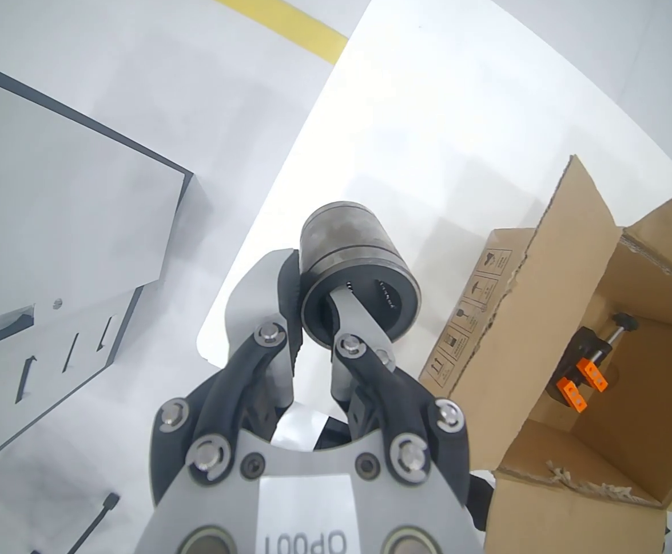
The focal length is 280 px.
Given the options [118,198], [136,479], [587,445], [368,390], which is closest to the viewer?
[368,390]

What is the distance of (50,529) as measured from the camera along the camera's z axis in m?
1.001

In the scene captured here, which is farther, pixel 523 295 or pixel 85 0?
pixel 85 0

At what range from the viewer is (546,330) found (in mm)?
202

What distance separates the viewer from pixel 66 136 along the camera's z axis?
1.182ft

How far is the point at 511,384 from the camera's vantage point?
0.202 metres

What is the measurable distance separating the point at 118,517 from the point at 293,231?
156.6 cm

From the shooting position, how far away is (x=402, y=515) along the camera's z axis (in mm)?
53

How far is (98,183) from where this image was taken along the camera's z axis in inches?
18.30

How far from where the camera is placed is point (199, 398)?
76 mm

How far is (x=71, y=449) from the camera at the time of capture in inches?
37.48

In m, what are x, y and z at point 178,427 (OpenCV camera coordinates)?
(-0.040, 0.039, 0.066)

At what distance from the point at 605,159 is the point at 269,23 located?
97.3 centimetres

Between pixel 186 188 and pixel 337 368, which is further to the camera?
pixel 186 188

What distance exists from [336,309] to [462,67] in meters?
0.395

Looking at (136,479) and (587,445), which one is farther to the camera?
(136,479)

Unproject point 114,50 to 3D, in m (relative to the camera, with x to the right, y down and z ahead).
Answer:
(-0.705, -0.728, 0.758)

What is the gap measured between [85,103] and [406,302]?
1.209 meters

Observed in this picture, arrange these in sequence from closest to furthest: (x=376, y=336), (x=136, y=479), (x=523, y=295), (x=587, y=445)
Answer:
(x=376, y=336) < (x=523, y=295) < (x=587, y=445) < (x=136, y=479)

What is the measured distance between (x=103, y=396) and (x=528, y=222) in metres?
1.368

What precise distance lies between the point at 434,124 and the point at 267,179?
661 millimetres

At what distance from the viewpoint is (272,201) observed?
0.332m

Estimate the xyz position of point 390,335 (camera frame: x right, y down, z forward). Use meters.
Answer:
(0.026, 0.028, 0.134)
